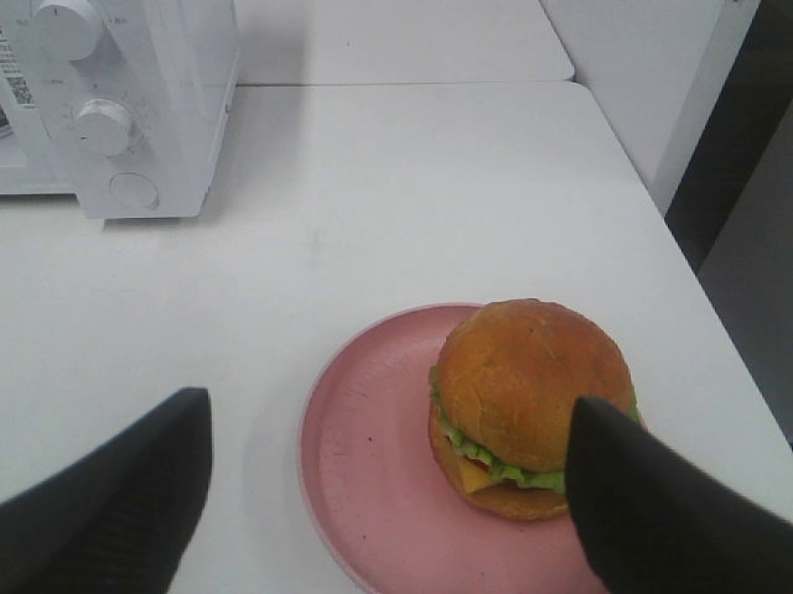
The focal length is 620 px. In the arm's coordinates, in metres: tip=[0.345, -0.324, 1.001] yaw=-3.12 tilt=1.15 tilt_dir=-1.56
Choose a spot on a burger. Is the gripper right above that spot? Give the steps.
Burger: pixel (527, 397)
Spot straight below the gripper: below the picture
Error right in the picture ≈ 0.069 m
Error up in the picture ≈ 0.107 m
Picture right, in the arm's axes = (cos(yaw), sin(yaw)) = (cos(-3.12), sin(-3.12)) = (-1.000, -0.022)
Picture up, in the arm's axes = (-sin(yaw), cos(yaw)) = (0.022, -1.000)
Move = error right × picture right + error up × picture up = 0.069 × (-1.000, -0.022) + 0.107 × (0.022, -1.000) = (-0.067, -0.109) m
Goal = tip + move = (0.345, -0.324) + (-0.067, -0.109) = (0.278, -0.433) m
Length of the move = √((-0.067)² + (-0.109)²) = 0.128 m
Lined up (within 0.02 m)? 0.128 ≥ 0.02, so no
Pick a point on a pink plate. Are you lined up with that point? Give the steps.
Pink plate: pixel (371, 470)
Spot straight below the gripper: below the picture
Error right in the picture ≈ -0.007 m
Error up in the picture ≈ 0.115 m
Picture right, in the arm's axes = (cos(yaw), sin(yaw)) = (cos(-3.12), sin(-3.12)) = (-1.000, -0.022)
Picture up, in the arm's axes = (-sin(yaw), cos(yaw)) = (0.022, -1.000)
Move = error right × picture right + error up × picture up = -0.007 × (-1.000, -0.022) + 0.115 × (0.022, -1.000) = (0.010, -0.115) m
Goal = tip + move = (0.345, -0.324) + (0.010, -0.115) = (0.355, -0.439) m
Length of the move = √(0.010² + (-0.115)²) = 0.115 m
Lined up (within 0.02 m)? 0.115 ≥ 0.02, so no
